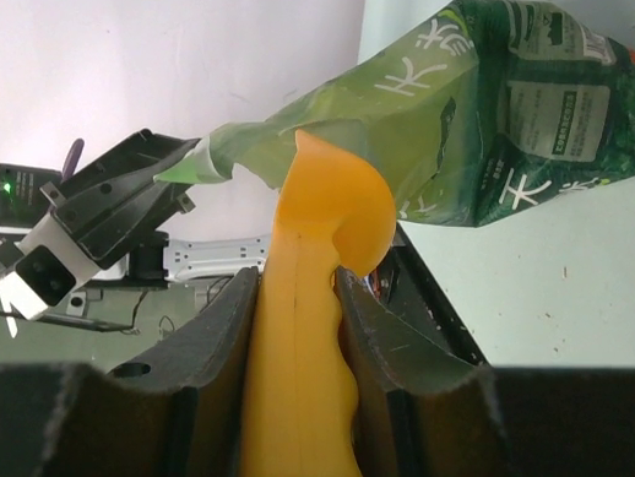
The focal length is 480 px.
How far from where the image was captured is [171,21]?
82.6 cm

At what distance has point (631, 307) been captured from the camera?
30.9cm

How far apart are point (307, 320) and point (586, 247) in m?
0.308

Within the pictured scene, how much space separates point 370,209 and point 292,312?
0.080 m

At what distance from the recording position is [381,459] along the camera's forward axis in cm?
6.7

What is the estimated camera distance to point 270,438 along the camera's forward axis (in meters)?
0.082

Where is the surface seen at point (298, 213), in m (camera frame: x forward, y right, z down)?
(0.166, -0.007, -0.009)

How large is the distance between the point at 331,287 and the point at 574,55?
25.0 centimetres

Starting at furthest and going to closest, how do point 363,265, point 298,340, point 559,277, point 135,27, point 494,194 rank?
1. point 135,27
2. point 559,277
3. point 494,194
4. point 363,265
5. point 298,340

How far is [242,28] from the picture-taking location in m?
0.854

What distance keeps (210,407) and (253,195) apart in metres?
1.001

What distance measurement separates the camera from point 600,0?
322 mm

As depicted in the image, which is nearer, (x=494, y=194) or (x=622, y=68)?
(x=622, y=68)

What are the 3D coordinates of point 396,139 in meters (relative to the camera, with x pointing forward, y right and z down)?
(0.245, 0.040, -0.051)

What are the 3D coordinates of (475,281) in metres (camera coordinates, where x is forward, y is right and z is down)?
(0.502, 0.163, 0.044)

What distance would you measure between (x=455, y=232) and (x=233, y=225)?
2.089 ft

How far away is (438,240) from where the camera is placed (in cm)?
58.2

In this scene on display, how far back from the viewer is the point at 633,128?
284 millimetres

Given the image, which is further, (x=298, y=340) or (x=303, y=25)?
(x=303, y=25)

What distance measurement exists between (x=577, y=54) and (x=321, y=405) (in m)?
0.285

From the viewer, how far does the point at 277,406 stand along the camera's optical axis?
8.7 cm

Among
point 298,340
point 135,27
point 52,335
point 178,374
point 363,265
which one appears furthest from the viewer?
point 52,335

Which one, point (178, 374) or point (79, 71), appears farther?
point (79, 71)
